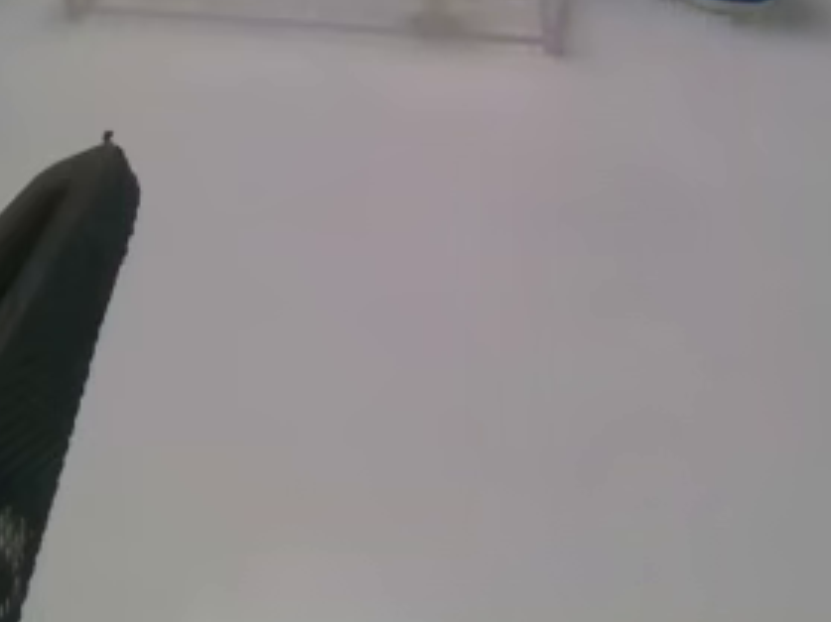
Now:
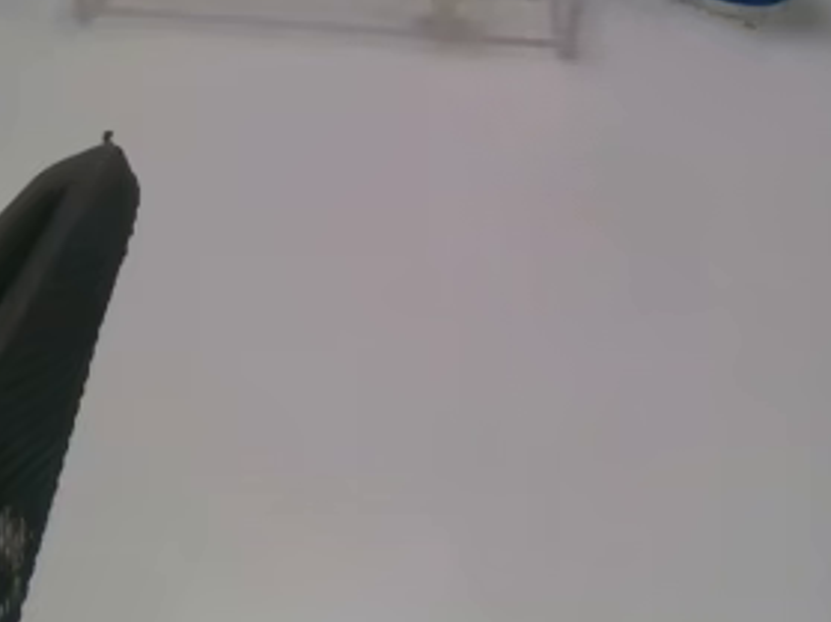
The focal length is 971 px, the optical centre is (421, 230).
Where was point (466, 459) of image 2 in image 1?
[455, 456]
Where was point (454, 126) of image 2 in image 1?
[444, 124]
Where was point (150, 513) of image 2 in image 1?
[140, 512]
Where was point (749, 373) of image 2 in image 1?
[738, 369]
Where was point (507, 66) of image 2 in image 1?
[498, 64]
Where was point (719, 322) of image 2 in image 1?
[708, 319]
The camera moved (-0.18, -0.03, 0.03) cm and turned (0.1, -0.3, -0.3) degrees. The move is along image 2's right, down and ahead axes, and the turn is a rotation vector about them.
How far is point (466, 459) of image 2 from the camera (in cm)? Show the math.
In image 1: (455, 456)
Lens distortion: small
Corrected for the turn = (455, 456) rotated by (-0.1, 0.3, 0.3) degrees = (459, 458)
Shift in x = 459 - 466 = -7 px, too small to triangulate
Depth ≈ 27.5 cm
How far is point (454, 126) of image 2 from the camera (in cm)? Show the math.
In image 1: (444, 124)
Lens distortion: small
Corrected for the turn = (444, 124) rotated by (-0.1, 0.3, 0.3) degrees = (450, 126)
Shift in x = 450 - 454 = -4 px, too small to triangulate
Depth ≈ 40.6 cm
